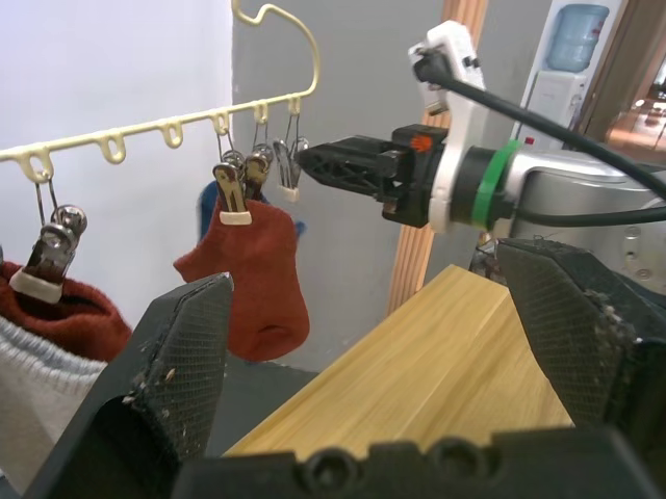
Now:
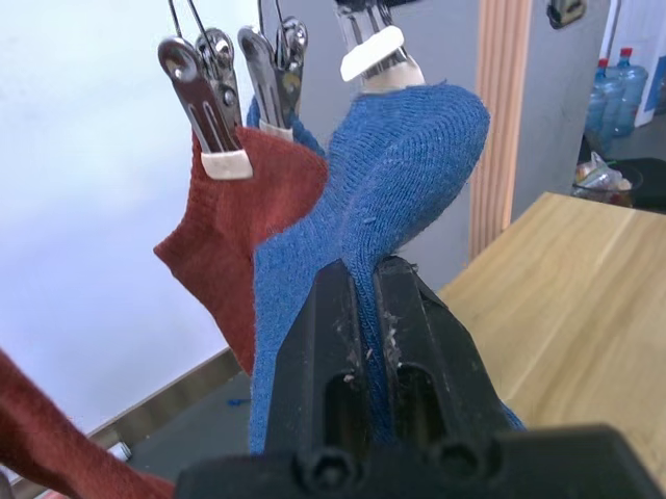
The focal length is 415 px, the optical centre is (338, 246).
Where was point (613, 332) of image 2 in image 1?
[481, 383]
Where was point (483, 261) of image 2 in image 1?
[397, 316]
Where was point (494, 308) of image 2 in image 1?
[402, 355]
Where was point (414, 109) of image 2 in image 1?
moved
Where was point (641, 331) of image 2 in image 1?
[500, 384]
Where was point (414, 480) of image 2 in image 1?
on the gripper
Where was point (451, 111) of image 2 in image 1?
moved
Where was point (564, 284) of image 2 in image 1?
[454, 342]
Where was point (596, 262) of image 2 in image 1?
[479, 328]
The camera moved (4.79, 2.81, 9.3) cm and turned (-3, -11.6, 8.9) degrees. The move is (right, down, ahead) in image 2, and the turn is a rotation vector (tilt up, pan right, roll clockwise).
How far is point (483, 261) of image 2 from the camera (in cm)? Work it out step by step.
Same point in image 1: (397, 316)
Lens distortion: small
Without the rotation = (397, 316) rotated by (3, 11.6, -8.9) degrees = (495, 280)
Shift in y = 280 - 261 = 19 px
Pixels from centre = 280 - 246 = 34 px
Depth = (focal length * move down - pixels from centre * move ahead) / shift = (415 * 2.81 - 34 * 9.3) / 19 = (1166.15 - 316.2) / 19 = 849.95 / 19 = 44.7 cm
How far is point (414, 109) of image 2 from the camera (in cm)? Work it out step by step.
Same point in image 1: it moved, so can't triangulate
Estimated depth: about 11.5 cm
